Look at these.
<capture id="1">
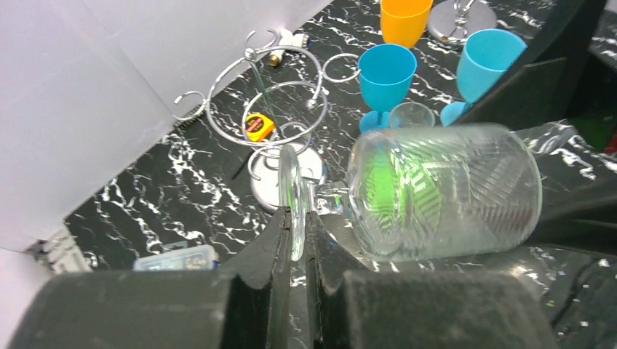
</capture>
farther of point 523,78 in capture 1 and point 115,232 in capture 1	Point 115,232 in capture 1
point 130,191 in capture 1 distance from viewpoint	636 mm
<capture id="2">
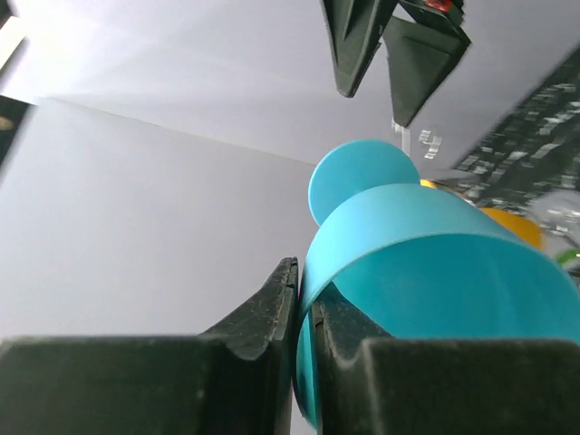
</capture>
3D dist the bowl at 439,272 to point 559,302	45 mm
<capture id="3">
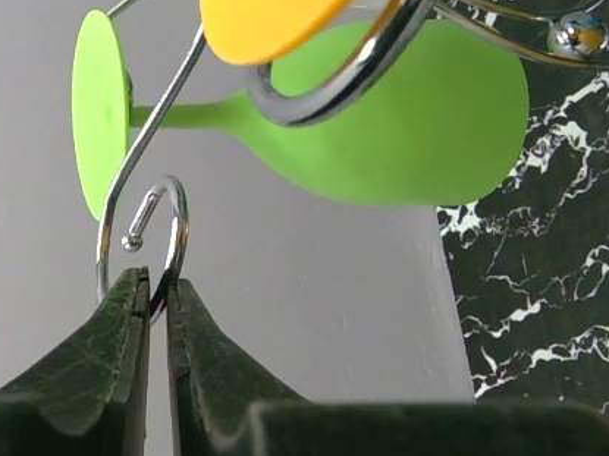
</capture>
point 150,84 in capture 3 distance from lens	539 mm
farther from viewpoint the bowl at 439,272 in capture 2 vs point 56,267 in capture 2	Point 56,267 in capture 2
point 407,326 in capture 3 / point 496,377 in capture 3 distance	75 mm
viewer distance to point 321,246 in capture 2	127 mm
